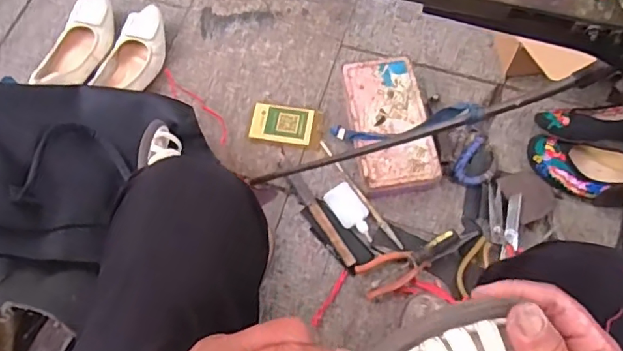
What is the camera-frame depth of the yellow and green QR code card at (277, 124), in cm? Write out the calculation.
Edges: (251, 119), (312, 128)
True span across the view: about 10.3 cm
Span in the image = sqrt((312 - 251)^2 + (128 - 119)^2) = 62 px
Focal length: about 520 px
Depth = focal length * true span / span in the image = 520 * 10.3 / 62 = 86.4 cm
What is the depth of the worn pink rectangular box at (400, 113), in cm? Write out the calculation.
Edges: (375, 60), (402, 191)
True span across the view: about 21.6 cm
Span in the image = sqrt((402 - 375)^2 + (191 - 60)^2) = 134 px
Depth = focal length * true span / span in the image = 520 * 21.6 / 134 = 83.8 cm
